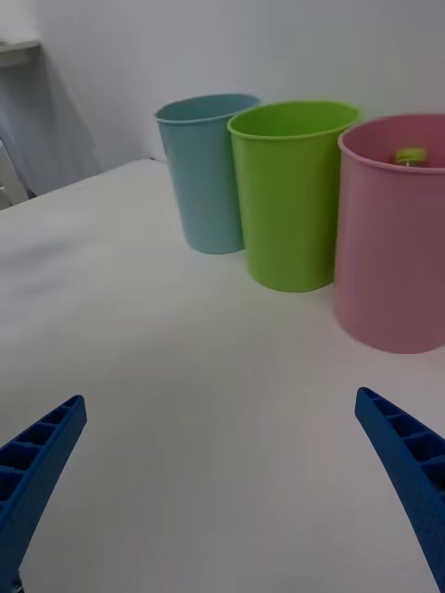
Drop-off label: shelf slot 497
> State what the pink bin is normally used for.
Holding trash or small items.
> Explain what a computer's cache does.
A cache keeps frequently used data close at hand so it can be accessed faster.
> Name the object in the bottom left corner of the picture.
A dark blue gripper finger.
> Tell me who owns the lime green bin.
Can't tell from the photo.
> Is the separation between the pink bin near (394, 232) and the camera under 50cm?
yep
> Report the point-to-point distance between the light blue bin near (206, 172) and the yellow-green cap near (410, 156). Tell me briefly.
Approximately 27cm.
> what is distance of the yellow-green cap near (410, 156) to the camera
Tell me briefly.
Around 40cm.
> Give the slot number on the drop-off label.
The drop-off label says slot 497.
